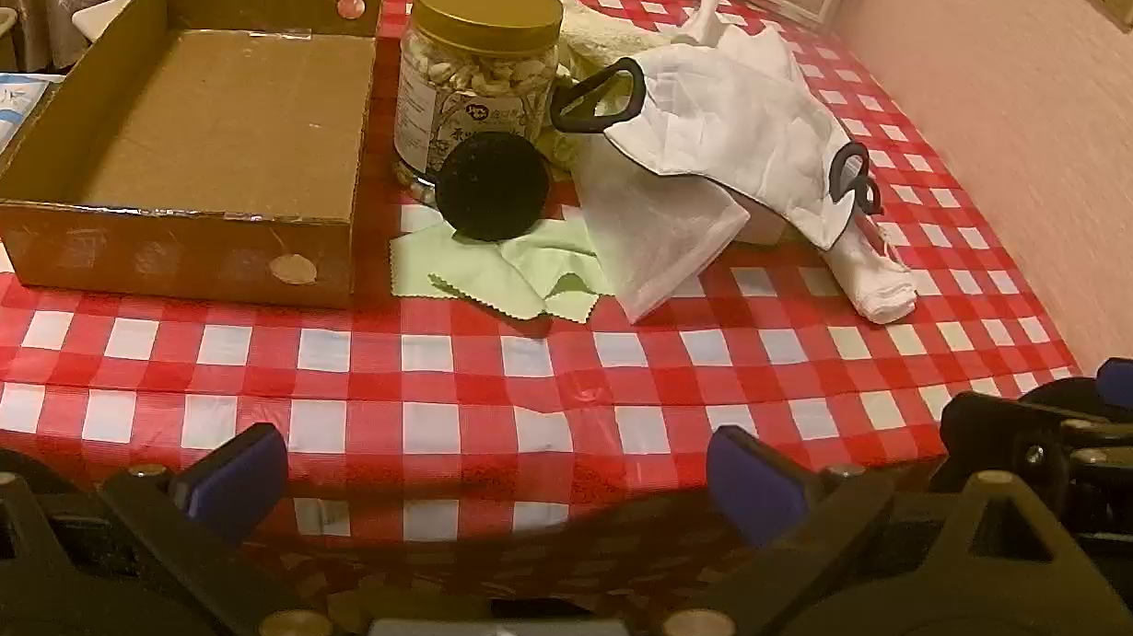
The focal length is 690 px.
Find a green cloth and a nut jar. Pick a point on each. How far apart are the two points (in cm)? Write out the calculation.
Green cloth: pixel (549, 270), depth ≈ 41.4 cm
Nut jar: pixel (477, 66), depth ≈ 38.9 cm
Offset across the image ≈ 12.6 cm
Depth offset = 41.4 − 38.9 = 2.5 cm
Straight-line distance = √(offset across the image² + depth offset²) = √(12.6² + 2.5²) = 12.8 cm
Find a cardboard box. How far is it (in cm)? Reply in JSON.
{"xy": [195, 154], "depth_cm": 45.0}
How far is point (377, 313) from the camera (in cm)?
37.8
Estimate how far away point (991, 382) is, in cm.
39.4
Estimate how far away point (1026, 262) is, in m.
0.497
